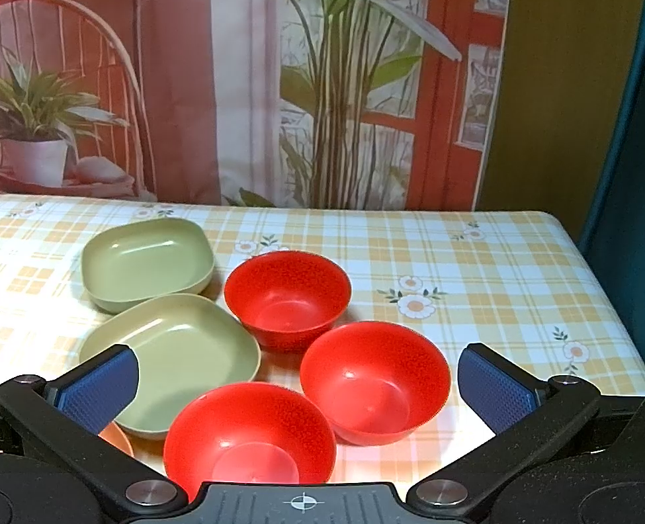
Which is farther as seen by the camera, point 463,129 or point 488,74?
point 463,129

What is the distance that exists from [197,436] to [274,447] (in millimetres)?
62

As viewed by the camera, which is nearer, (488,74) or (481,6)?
(481,6)

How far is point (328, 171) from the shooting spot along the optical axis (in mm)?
735

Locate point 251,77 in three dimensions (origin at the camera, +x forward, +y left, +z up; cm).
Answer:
(65.8, 10.0, 26.0)

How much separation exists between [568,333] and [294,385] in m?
0.302

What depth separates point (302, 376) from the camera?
383 mm

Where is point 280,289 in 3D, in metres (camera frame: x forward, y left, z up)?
(0.515, 0.043, -0.029)

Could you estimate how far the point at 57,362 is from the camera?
43.6 centimetres

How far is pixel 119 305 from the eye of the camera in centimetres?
47.1

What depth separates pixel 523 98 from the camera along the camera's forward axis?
25.83 inches

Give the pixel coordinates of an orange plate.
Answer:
[118, 438]

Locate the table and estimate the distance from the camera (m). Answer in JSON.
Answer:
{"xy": [507, 272], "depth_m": 0.582}

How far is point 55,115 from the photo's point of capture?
2.295ft

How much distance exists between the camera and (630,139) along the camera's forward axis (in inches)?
22.58

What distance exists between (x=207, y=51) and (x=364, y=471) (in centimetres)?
56.8

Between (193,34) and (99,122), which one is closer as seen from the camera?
(193,34)

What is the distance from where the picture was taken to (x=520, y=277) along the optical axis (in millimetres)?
573

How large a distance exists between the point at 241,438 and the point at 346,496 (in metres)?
0.338
